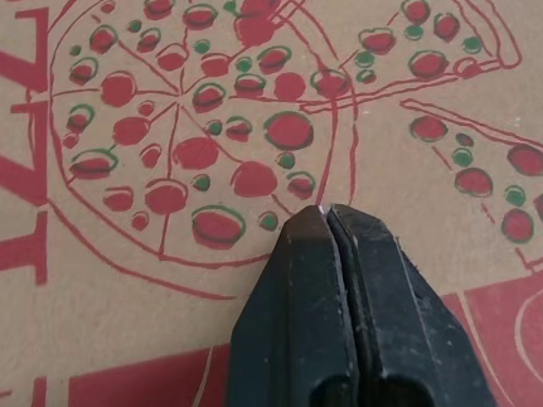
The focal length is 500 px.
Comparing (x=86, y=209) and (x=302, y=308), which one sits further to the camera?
(x=86, y=209)

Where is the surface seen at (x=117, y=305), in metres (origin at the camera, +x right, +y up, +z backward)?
(-0.031, -0.020, -0.101)

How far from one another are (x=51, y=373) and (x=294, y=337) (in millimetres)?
59

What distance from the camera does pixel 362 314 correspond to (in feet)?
0.212

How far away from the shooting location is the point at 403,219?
0.101 m

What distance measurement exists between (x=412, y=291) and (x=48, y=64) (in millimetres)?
111

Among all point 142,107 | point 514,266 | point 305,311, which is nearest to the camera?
point 305,311

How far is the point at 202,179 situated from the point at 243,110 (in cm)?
2.0

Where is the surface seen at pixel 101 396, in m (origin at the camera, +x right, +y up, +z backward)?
(-0.031, -0.035, -0.094)

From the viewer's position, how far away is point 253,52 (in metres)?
0.124

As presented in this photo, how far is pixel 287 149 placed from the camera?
113 millimetres

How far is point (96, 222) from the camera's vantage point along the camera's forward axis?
0.358 feet

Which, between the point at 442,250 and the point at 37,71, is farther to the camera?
the point at 37,71

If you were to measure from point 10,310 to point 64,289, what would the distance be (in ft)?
0.038

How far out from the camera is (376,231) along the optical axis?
0.268 feet

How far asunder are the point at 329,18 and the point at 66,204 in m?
0.079

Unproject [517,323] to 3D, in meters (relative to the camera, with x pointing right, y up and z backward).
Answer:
(0.045, -0.022, -0.090)

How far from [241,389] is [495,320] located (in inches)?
2.11

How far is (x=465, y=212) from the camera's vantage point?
100 millimetres

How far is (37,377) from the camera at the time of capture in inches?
3.82

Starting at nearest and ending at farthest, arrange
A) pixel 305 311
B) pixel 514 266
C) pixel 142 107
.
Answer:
pixel 305 311
pixel 514 266
pixel 142 107

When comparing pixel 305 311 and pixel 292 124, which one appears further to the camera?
pixel 292 124

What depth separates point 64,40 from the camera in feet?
0.437
